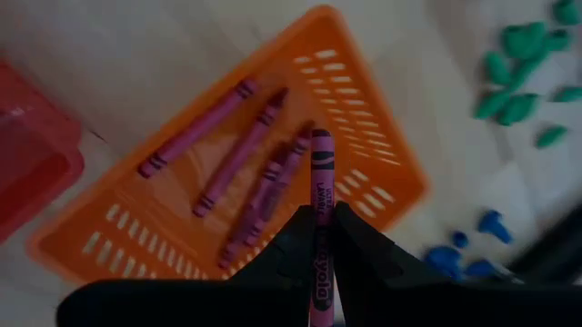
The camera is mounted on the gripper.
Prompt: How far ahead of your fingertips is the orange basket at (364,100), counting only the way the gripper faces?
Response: About 4.9 cm.

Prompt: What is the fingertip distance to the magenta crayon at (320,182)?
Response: 1.8 cm in a straight line.

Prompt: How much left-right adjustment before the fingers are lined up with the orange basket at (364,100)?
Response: From here, 2.3 cm right.

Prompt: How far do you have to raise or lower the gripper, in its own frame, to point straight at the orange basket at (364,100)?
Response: I'd say 3.4 cm up.

